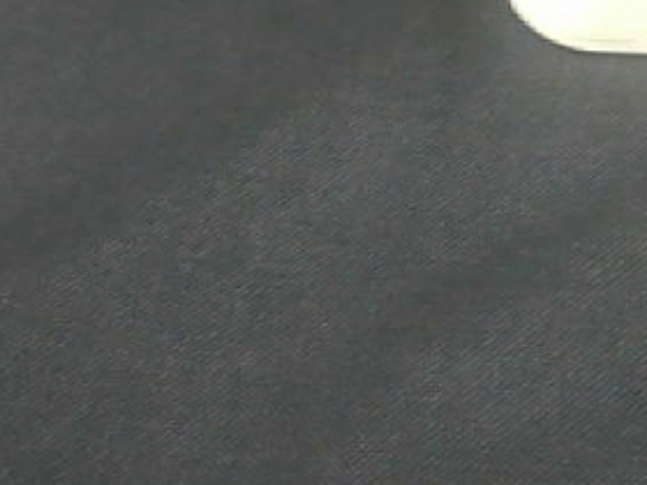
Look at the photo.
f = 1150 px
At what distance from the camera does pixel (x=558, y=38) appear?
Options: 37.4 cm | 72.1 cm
37.4 cm
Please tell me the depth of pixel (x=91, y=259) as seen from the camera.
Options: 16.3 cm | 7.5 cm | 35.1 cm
35.1 cm
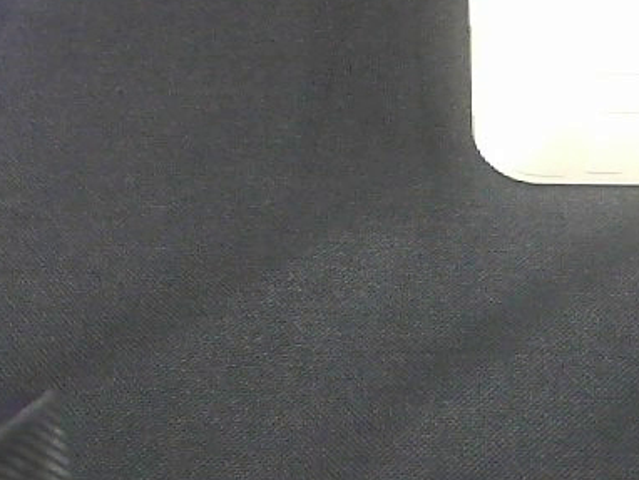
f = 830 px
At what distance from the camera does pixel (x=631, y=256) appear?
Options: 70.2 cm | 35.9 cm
35.9 cm
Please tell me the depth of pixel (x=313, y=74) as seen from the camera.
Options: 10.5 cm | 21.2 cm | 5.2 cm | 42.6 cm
42.6 cm
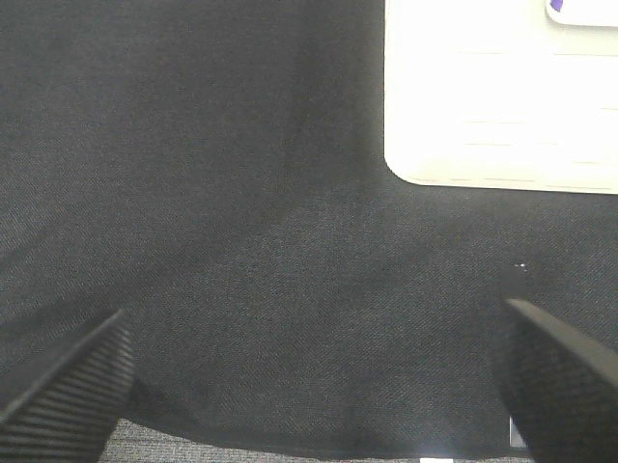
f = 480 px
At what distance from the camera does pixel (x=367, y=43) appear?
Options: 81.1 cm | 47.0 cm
47.0 cm
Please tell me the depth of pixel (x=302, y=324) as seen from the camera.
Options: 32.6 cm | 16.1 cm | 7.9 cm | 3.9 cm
32.6 cm
